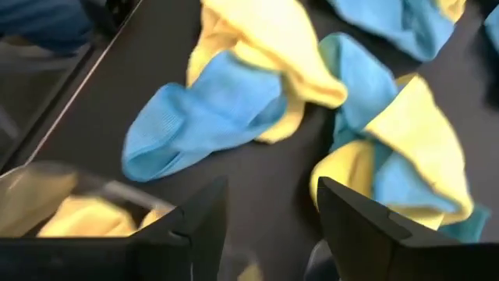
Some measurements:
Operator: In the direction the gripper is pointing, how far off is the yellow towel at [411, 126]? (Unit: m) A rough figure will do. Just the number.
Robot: 0.18
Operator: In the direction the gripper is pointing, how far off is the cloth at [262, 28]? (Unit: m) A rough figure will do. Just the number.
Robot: 0.18
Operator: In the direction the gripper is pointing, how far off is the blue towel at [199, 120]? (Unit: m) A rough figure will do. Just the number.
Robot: 0.13
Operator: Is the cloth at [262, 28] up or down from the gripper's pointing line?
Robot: up
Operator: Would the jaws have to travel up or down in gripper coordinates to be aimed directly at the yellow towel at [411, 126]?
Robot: down
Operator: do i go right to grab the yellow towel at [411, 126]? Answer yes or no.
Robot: yes
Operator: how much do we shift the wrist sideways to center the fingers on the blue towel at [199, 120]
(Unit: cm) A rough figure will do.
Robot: left: 6
